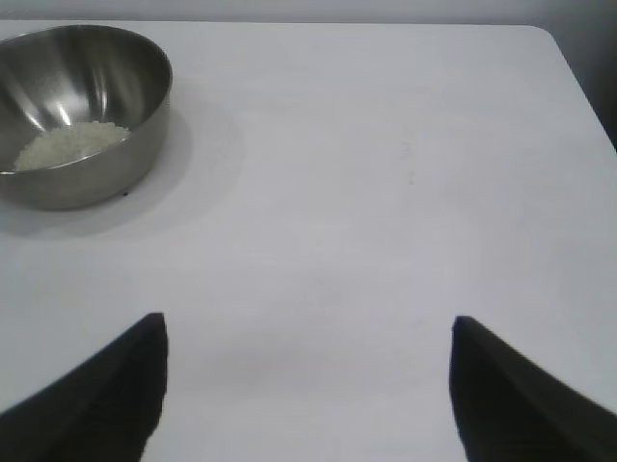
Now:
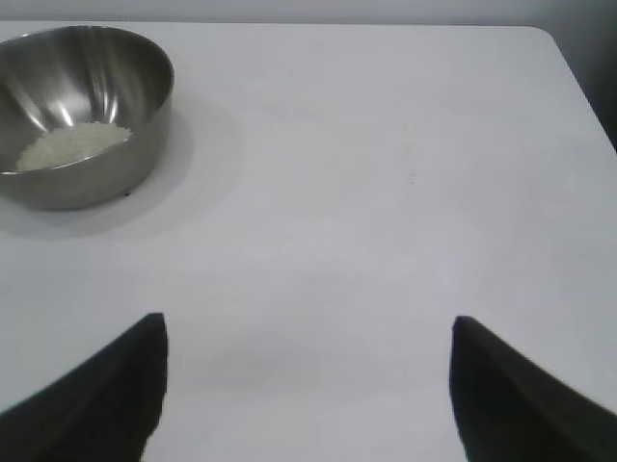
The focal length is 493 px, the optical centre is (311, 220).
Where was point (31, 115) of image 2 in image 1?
[29, 114]
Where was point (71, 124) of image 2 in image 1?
[70, 124]
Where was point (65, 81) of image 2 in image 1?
[63, 81]
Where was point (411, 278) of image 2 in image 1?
[410, 278]
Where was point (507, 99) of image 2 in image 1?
[507, 98]
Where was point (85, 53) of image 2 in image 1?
[83, 53]
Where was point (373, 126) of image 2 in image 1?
[372, 125]
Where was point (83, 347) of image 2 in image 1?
[81, 347]
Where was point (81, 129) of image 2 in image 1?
[79, 129]
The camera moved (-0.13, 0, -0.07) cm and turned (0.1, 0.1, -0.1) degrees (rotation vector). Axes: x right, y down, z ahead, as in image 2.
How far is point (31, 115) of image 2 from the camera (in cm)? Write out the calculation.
Same point in image 1: (29, 114)
Lens distortion: small
Without the rotation = (29, 114) rotated by (-0.1, -0.1, 0.1) degrees = (28, 114)
Disparity in x = 28 - 31 = -3 px, too small to triangulate
Depth by eye: about 46.3 cm
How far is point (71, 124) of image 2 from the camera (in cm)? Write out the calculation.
Same point in image 1: (70, 124)
Lens distortion: small
Without the rotation = (70, 124) rotated by (-0.1, -0.1, 0.1) degrees = (69, 124)
Disparity in x = 69 - 71 = -2 px, too small to triangulate
Depth by eye: about 48.1 cm
